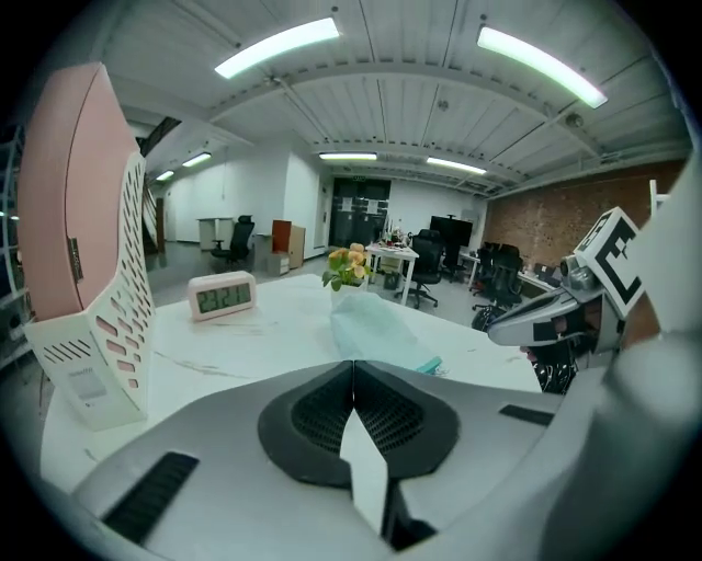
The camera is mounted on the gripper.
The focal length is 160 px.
the surface at (206, 225) depth value - 2.71m.
the surface at (494, 369) distance from the surface at (380, 172) - 4.85m.
range to the surface at (380, 172) - 3.94m.
farther target (the surface at (384, 284), the surface at (366, 217)) - The surface at (366, 217).
distance camera to the surface at (269, 289) - 0.44m.
the surface at (494, 369) vs the surface at (228, 299) nearer - The surface at (494, 369).
